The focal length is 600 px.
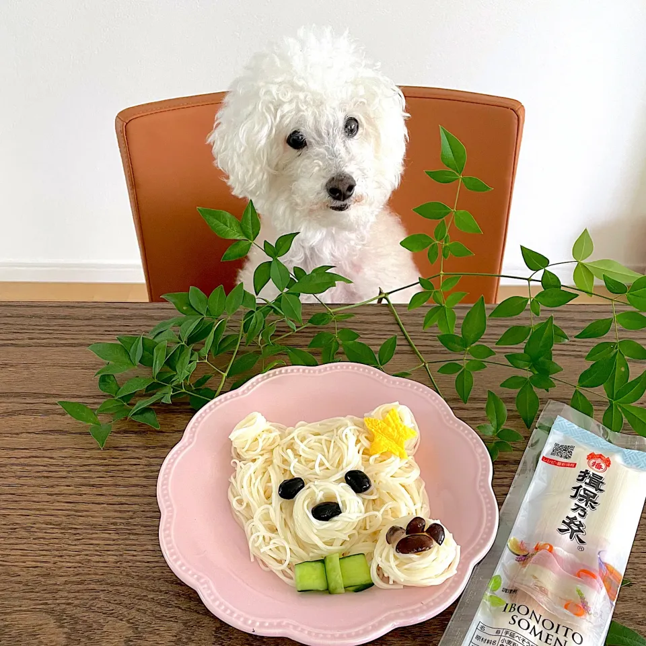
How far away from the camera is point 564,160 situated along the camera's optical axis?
1.91m

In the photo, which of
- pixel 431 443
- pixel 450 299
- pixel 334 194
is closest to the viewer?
pixel 431 443

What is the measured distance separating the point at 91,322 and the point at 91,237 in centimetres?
147

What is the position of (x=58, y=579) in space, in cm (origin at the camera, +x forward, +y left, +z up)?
(49, 22, -21)

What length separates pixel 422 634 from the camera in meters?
0.46

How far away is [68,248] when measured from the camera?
7.05 feet

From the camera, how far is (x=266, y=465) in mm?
555

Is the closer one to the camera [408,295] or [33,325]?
[33,325]

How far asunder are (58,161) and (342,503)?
5.86 feet

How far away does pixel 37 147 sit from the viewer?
189 centimetres

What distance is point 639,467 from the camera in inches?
21.2

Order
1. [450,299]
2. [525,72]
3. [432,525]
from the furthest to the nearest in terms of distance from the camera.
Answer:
[525,72] → [450,299] → [432,525]

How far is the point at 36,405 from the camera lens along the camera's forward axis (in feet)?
2.16

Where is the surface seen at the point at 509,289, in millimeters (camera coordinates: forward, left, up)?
(2178, -672, 120)

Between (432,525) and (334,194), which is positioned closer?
(432,525)

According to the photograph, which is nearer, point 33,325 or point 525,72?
point 33,325

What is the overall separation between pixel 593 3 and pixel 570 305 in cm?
123

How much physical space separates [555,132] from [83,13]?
140 cm

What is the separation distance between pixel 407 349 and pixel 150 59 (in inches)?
53.7

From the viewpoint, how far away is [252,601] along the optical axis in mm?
452

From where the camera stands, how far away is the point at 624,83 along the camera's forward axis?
1.76 meters

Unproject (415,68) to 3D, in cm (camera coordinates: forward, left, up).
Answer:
(169, -26, 71)

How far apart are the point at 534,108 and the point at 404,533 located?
164 centimetres
